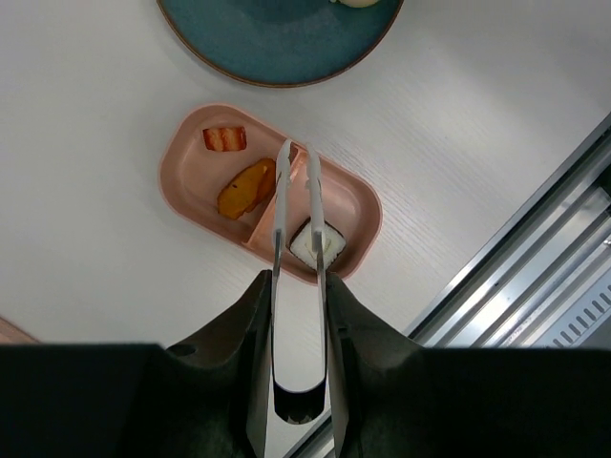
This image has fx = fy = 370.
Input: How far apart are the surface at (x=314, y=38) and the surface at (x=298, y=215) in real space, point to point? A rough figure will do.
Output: 155 mm
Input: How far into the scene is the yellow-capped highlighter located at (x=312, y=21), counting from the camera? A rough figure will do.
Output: Can't see any yellow-capped highlighter
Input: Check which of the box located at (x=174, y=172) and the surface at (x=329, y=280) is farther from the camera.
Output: The box located at (x=174, y=172)
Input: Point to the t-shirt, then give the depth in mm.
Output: Can't see any t-shirt
